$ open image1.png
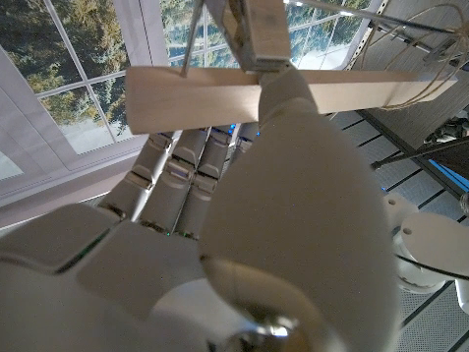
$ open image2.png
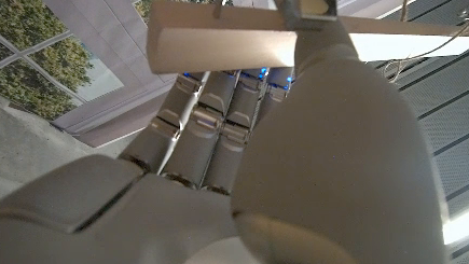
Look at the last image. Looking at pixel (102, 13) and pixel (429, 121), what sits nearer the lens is pixel (102, 13).
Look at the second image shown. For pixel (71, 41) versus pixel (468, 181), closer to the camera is pixel (71, 41).
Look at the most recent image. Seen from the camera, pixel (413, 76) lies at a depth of 1.431 metres.
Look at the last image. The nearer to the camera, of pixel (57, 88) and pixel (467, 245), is pixel (57, 88).
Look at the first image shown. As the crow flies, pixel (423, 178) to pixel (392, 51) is 0.911 metres.
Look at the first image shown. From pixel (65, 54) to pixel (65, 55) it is 0.002 metres.
